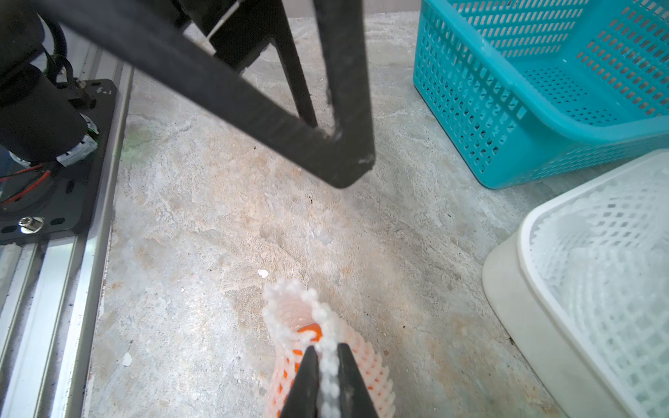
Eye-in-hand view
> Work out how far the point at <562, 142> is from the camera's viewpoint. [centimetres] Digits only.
17.4
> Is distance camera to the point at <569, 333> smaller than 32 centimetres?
yes
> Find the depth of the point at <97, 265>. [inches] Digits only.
8.1
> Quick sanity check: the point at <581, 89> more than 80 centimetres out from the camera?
no
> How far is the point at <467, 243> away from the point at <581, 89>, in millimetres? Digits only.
347
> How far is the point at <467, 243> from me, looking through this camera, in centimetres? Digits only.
23.5
